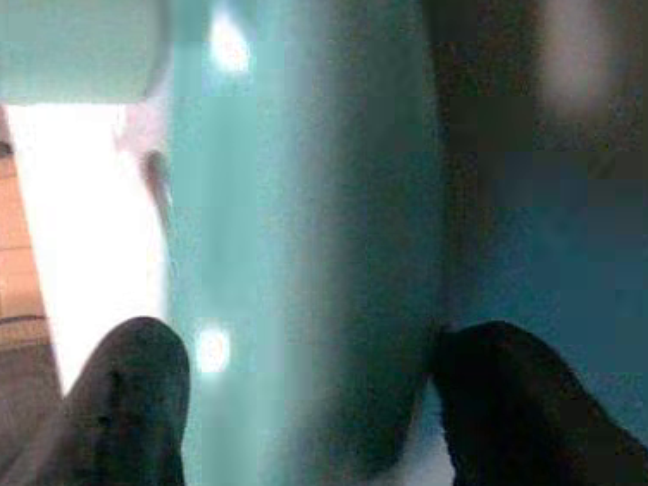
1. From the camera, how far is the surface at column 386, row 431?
Around 8.1 cm.
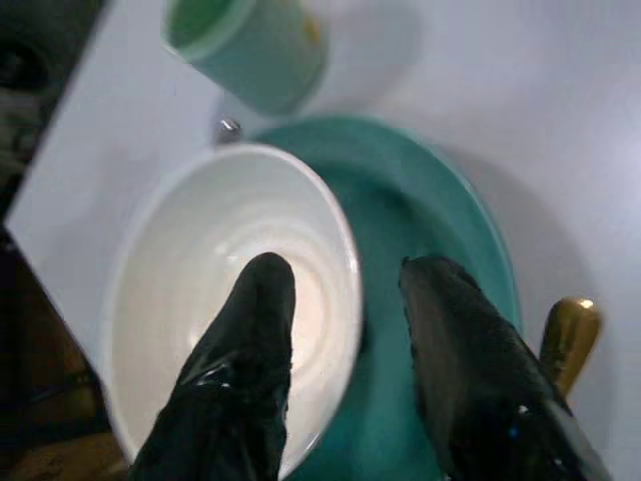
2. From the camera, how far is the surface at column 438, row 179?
Around 17.6 cm.
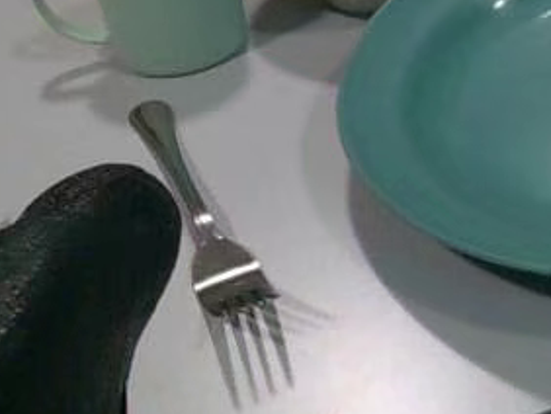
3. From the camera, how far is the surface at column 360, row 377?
Around 24.5 cm.
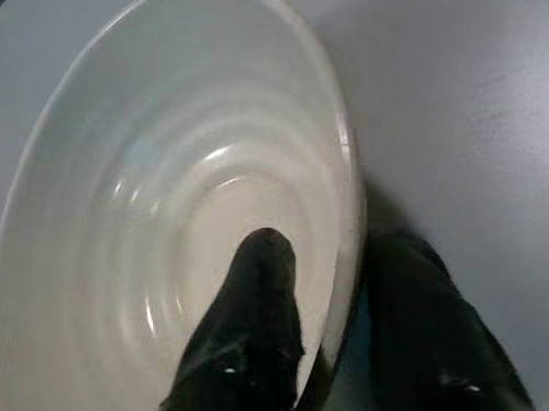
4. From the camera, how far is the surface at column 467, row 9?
Around 12.7 cm.
